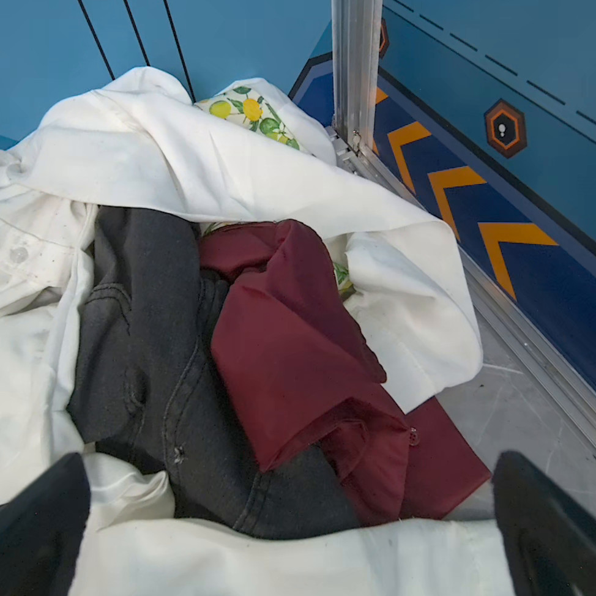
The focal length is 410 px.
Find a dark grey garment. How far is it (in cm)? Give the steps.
Location: (150, 403)
Edge pixels: (93, 252), (254, 536)
Span in the image = sqrt((254 - 93)^2 + (536 - 252)^2) = 326 px
True span: about 20.1 cm
Depth = focal length * true span / span in the image = 410 * 20.1 / 326 = 25.3 cm
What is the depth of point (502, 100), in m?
0.34
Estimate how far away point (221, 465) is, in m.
0.22
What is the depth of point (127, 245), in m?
0.29
